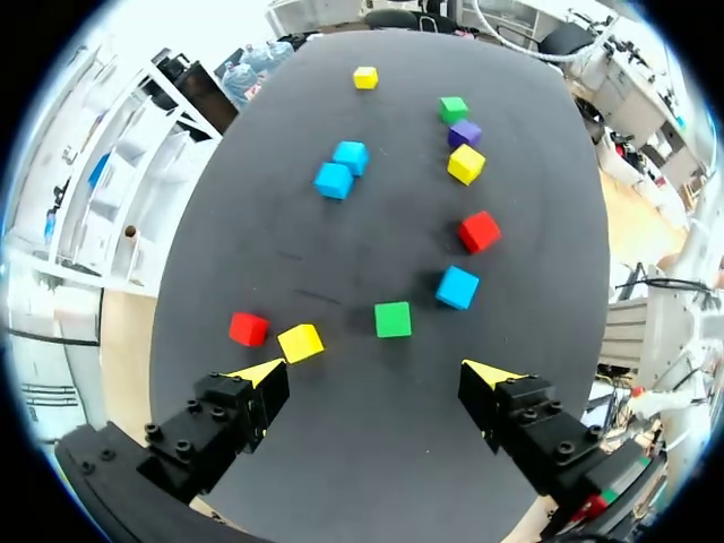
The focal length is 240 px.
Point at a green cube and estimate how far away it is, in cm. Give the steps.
Location: (393, 321)
Opposite edges: (391, 302), (394, 336)
Size in pixels = √((394 - 391)² + (336 - 302)²) = 34 px
True size ≈ 3.0 cm
Depth = focal length · true size / size in pixels = 240 · 3.0 / 34 = 21.2 cm
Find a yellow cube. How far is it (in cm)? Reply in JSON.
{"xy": [466, 163], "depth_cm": 22.4}
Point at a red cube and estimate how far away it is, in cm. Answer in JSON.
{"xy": [479, 232], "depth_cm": 21.0}
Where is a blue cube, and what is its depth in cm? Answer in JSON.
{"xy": [458, 285], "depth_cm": 20.2}
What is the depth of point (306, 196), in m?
0.277
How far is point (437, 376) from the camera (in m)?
0.217
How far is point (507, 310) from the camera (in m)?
0.219
